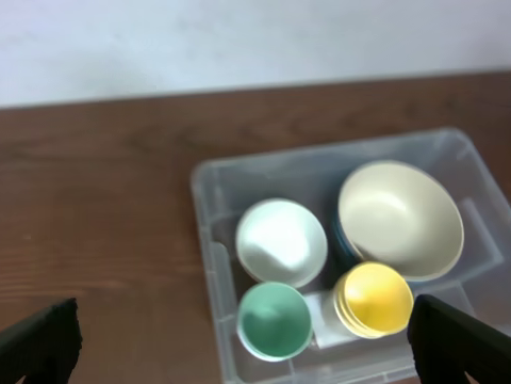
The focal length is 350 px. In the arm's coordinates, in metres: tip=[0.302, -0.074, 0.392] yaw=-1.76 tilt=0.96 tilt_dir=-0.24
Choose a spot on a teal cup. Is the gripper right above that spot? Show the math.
Teal cup: at (274, 315)
Going straight down, the gripper lands at: (209, 367)
Error right in the image: about 0.069 m
Error up in the image: about 0.051 m
Image right, in the arm's axes = (cos(yaw), sin(yaw)) = (cos(-1.76), sin(-1.76)) = (-0.188, -0.982)
Image up, in the arm's axes = (-sin(yaw), cos(yaw)) = (0.982, -0.188)
Move = error right * image right + error up * image up = 0.069 * (-0.188, -0.982) + 0.051 * (0.982, -0.188) = (0.037, -0.077) m
New position = tip + move = (0.302, -0.074) + (0.037, -0.077) = (0.339, -0.151) m
Length of the move = sqrt(0.037^2 + (-0.077)^2) = 0.085 m
Lined up (within 0.02 m)? 0.085 >= 0.02, so no
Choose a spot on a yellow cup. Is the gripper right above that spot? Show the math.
Yellow cup: at (374, 294)
Going straight down, the gripper lands at: (209, 367)
Error right in the image: about 0.195 m
Error up in the image: about 0.079 m
Image right, in the arm's axes = (cos(yaw), sin(yaw)) = (cos(-1.76), sin(-1.76)) = (-0.188, -0.982)
Image up, in the arm's axes = (-sin(yaw), cos(yaw)) = (0.982, -0.188)
Move = error right * image right + error up * image up = 0.195 * (-0.188, -0.982) + 0.079 * (0.982, -0.188) = (0.041, -0.206) m
New position = tip + move = (0.302, -0.074) + (0.041, -0.206) = (0.343, -0.280) m
Length of the move = sqrt(0.041^2 + (-0.206)^2) = 0.210 m
Lined up (within 0.02 m)? 0.210 >= 0.02, so no
